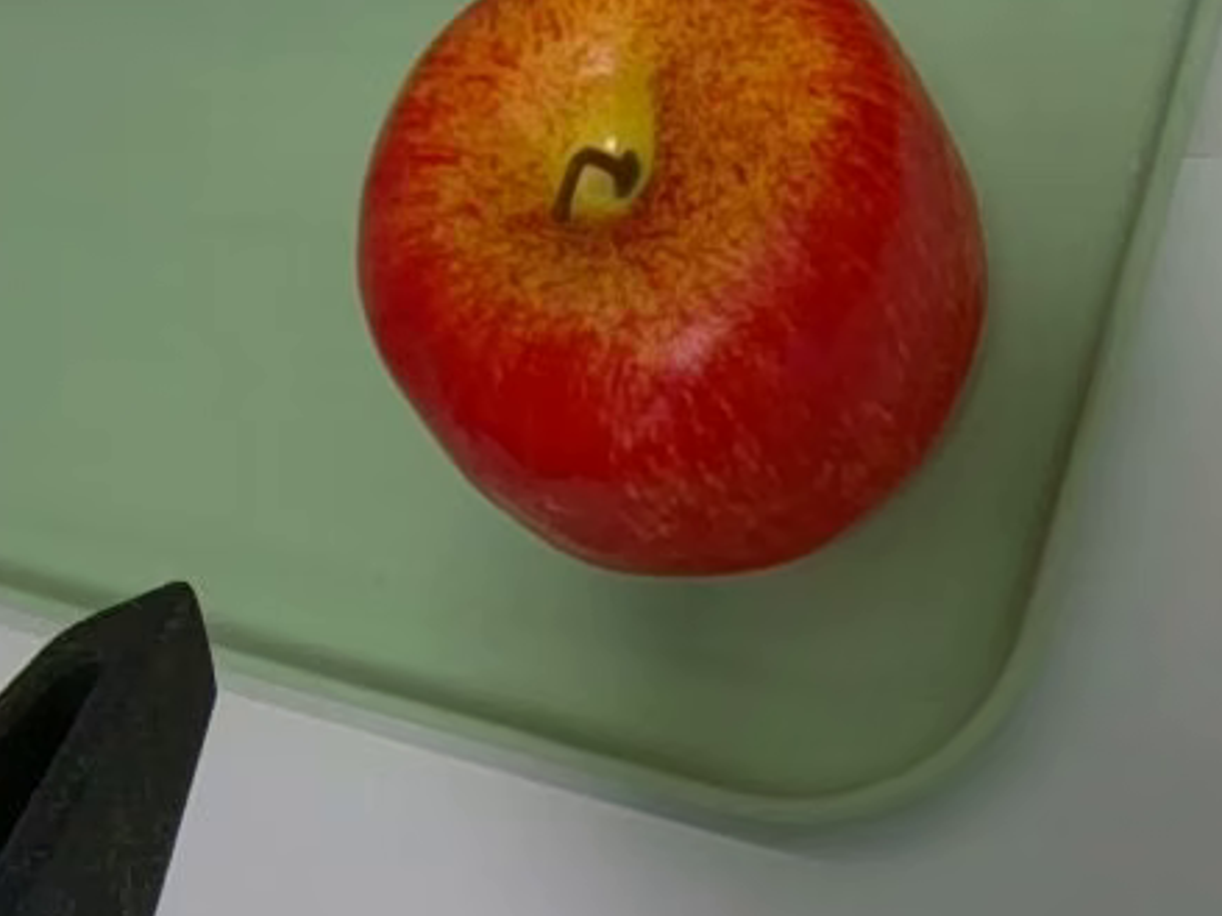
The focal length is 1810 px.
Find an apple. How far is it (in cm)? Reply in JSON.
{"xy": [666, 185], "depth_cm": 20.7}
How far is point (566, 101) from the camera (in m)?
0.218
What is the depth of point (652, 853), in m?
0.268
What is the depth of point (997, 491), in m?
0.258
